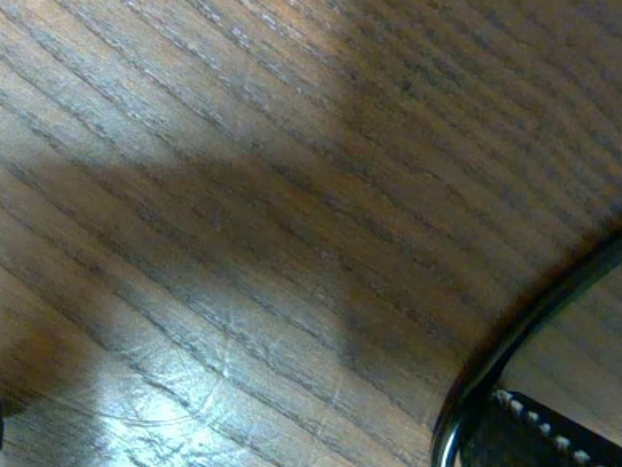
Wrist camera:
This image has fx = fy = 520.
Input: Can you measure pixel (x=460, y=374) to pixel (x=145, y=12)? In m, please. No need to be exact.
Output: Around 0.08 m.
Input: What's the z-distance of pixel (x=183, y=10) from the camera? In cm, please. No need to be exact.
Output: Around 8 cm.
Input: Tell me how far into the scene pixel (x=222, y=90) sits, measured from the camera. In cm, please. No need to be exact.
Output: Around 8 cm.
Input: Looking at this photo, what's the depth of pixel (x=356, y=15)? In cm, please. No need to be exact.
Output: Around 8 cm.
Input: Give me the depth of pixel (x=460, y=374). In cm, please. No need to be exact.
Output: Around 10 cm.
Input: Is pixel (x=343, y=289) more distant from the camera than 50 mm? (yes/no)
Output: Yes.
